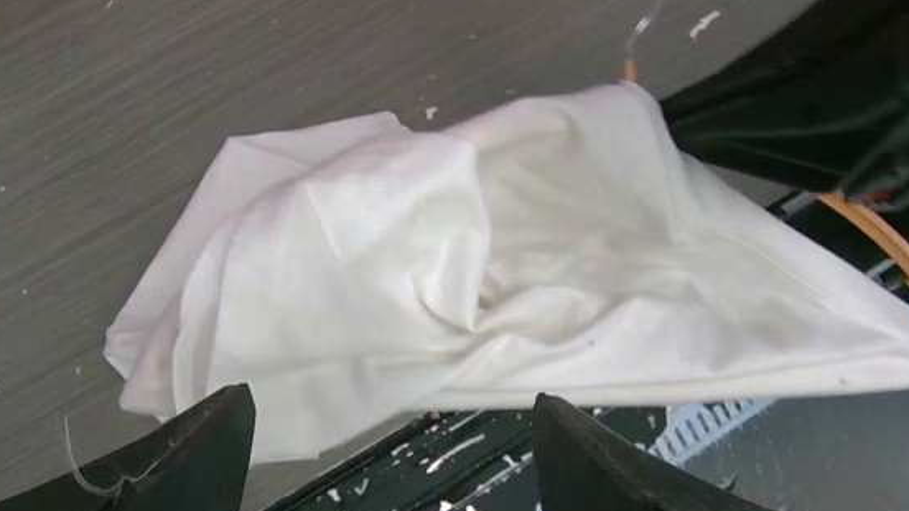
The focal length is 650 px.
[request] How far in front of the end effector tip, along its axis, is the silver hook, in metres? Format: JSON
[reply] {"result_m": 0.376}
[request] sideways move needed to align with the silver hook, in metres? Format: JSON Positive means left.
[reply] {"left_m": -0.175}
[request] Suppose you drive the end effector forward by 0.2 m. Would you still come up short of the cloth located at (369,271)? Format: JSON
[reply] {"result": false}
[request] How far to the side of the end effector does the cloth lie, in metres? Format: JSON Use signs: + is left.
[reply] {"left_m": 0.010}
